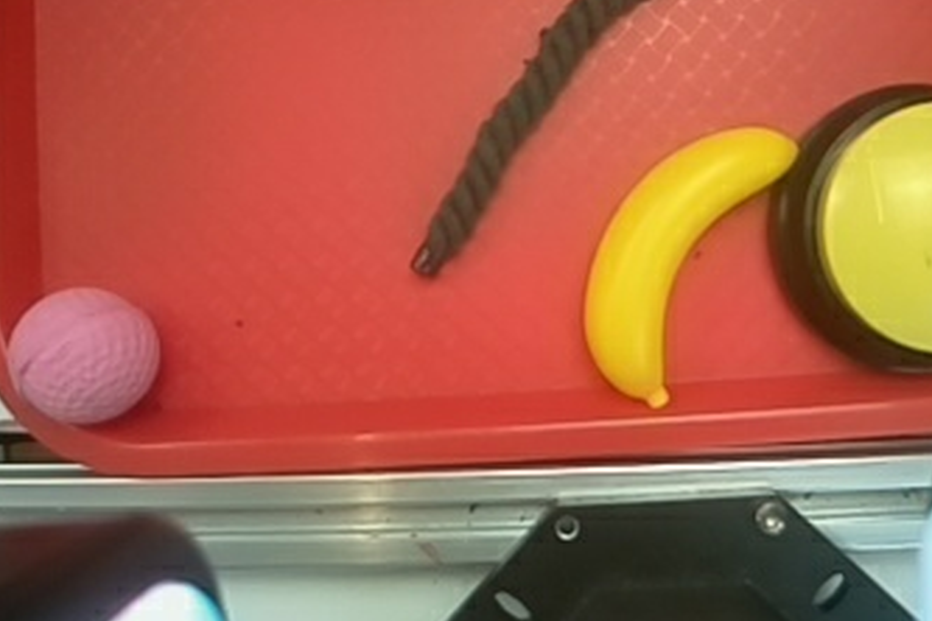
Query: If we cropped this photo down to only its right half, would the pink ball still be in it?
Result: No
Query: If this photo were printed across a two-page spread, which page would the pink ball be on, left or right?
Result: Left
